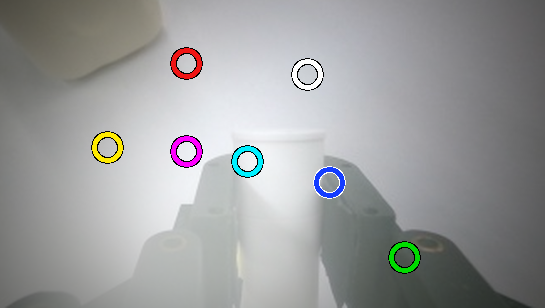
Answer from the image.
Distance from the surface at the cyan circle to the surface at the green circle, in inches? ~1.7 in.
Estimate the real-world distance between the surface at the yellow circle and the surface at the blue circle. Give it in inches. ~5.7 in.
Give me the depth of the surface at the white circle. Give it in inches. ~8.6 in.
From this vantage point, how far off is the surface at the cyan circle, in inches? ~3.6 in.
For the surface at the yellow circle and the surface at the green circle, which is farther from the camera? The surface at the yellow circle.
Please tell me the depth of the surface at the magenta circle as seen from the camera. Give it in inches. ~7.6 in.
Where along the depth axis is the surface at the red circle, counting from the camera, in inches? ~8.7 in.
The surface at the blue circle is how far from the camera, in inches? ~3.6 in.
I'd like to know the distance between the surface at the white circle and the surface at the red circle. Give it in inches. ~2.9 in.
